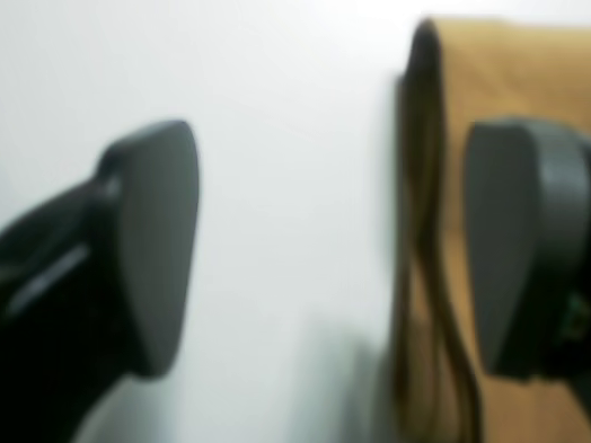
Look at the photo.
Query: point (44, 69) further than 9cm from cam
Result: yes
Query: point (229, 437) further than 32cm from cam
Result: no
Query: point (370, 34) further than 9cm from cam
Result: yes
Query: point (114, 414) further than 40cm from cam
Result: no
Query: point (232, 133) further than 30cm from cam
Result: no
Query: point (227, 228) further than 8.5cm from cam
Result: yes
Query: Find the distance between point (375, 218) and the camera. Report lengths in cm. A rough figure will do.
Result: 18cm
